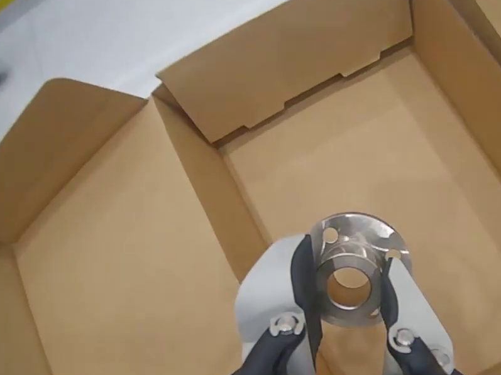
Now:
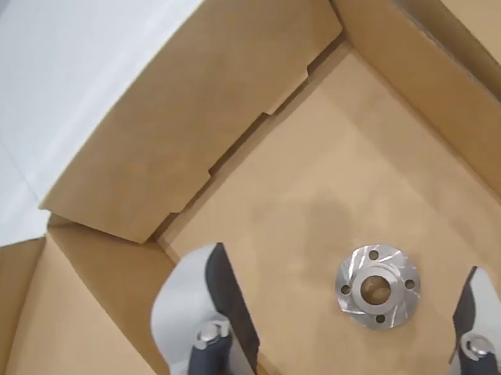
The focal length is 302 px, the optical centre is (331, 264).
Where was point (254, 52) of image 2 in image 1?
[350, 25]
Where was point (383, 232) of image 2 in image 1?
[408, 182]
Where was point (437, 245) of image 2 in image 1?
[448, 200]
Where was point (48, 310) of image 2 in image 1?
[122, 165]
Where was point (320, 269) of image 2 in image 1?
[352, 199]
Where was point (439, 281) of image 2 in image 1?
[444, 228]
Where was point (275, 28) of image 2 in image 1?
[369, 14]
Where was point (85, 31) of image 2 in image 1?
out of view
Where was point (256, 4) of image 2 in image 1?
out of view
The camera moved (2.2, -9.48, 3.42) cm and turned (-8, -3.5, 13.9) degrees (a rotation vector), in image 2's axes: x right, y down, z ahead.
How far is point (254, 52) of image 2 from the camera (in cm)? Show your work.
In image 1: (350, 25)
Lens distortion: too large to triangulate
Estimated depth ≈ 16.1 cm
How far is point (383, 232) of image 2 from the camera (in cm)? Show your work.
In image 1: (408, 182)
Lens distortion: small
Corrected for the turn = (408, 182) rotated by (8, 3.5, -13.9) degrees = (404, 113)
Shift in y = 113 − 232 = -119 px
Pixels from centre = 113 − 264 = -151 px
Depth = (focal length × move down − pixels from centre × move ahead) ÷ shift = (302 × (-9.48) − (-151) × 3.42) ÷ (-119) = (-2862.96 − (-516.42)) ÷ (-119) = -2346.54 ÷ (-119) = 19.7 cm
